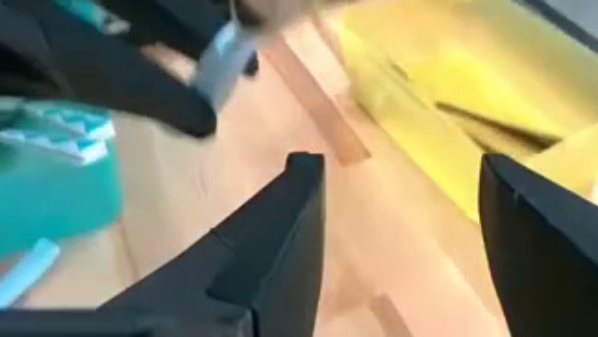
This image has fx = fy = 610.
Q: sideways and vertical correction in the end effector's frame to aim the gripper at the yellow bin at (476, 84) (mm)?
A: In the gripper's own frame, pointing the fingers straight at the yellow bin at (476, 84) calls for a shift of 82 millimetres right and 115 millimetres down.
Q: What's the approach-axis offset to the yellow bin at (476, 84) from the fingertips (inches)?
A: Around 14.0 inches to go.
